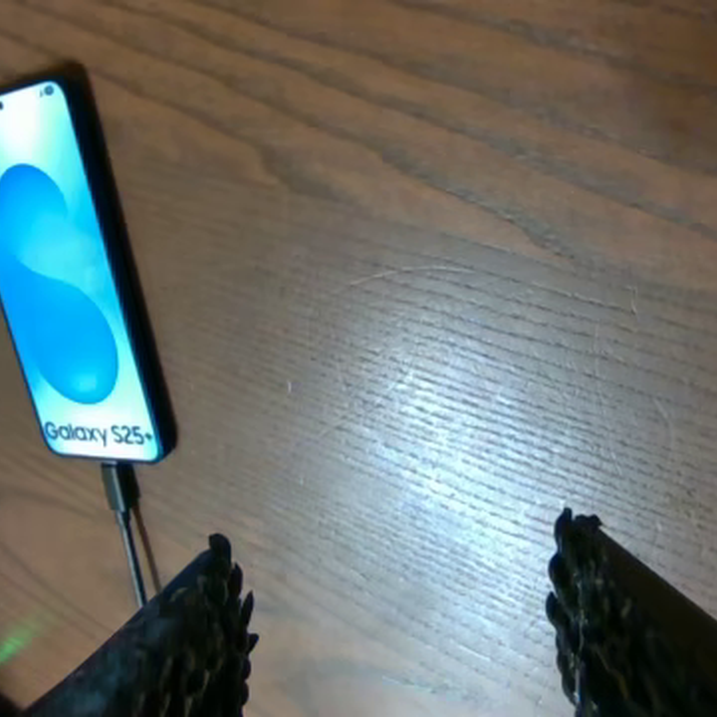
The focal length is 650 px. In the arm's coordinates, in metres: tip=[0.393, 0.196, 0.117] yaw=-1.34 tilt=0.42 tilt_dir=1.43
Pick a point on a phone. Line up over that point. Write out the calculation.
Phone: pixel (26, 138)
Where the gripper would land: (530, 364)
Error right in the image ≈ -0.194 m
Error up in the image ≈ 0.072 m
Image right, in the arm's axes = (cos(yaw), sin(yaw)) = (cos(-1.34), sin(-1.34)) = (0.229, -0.973)
Image up, in the arm's axes = (-sin(yaw), cos(yaw)) = (0.973, 0.229)
Move = error right · image right + error up · image up = -0.194 · (0.229, -0.973) + 0.072 · (0.973, 0.229) = (0.026, 0.205) m
Goal = tip + move = (0.393, 0.196) + (0.026, 0.205) = (0.419, 0.401) m
Length of the move = √(0.026² + 0.205²) = 0.207 m
Lined up to begin with (within 0.02 m)? 0.207 ≥ 0.02, so no
